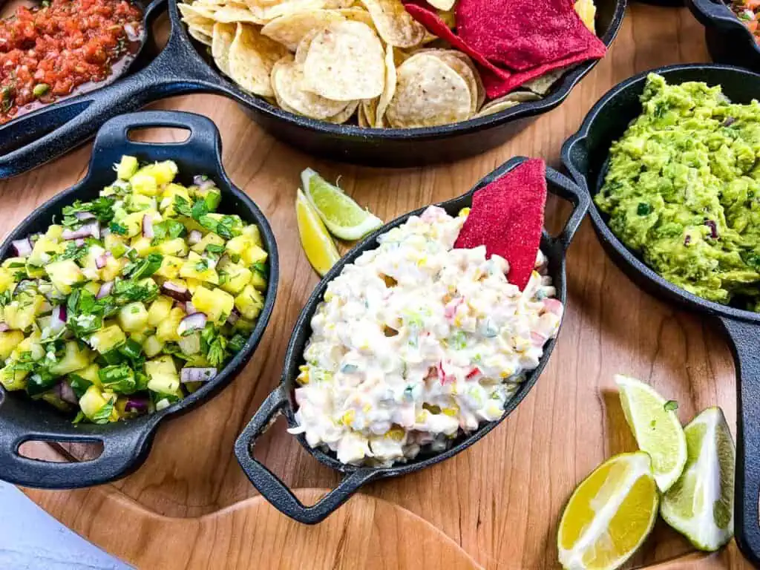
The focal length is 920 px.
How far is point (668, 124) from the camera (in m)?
0.464
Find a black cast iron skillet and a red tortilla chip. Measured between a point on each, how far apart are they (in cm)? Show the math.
Black cast iron skillet: pixel (305, 333), depth ≈ 41.1 cm
Red tortilla chip: pixel (510, 220), depth ≈ 39.7 cm
Difference across the image ≈ 10.3 cm
Depth difference = 41.1 − 39.7 = 1.4 cm
Distance = √(difference across the image² + depth difference²) = √(10.3² + 1.4²) = 10.4 cm
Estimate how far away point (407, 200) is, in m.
0.499
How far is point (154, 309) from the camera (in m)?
0.402
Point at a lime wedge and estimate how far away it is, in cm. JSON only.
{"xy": [703, 485], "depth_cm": 39.5}
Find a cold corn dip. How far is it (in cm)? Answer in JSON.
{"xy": [418, 345], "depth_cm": 37.1}
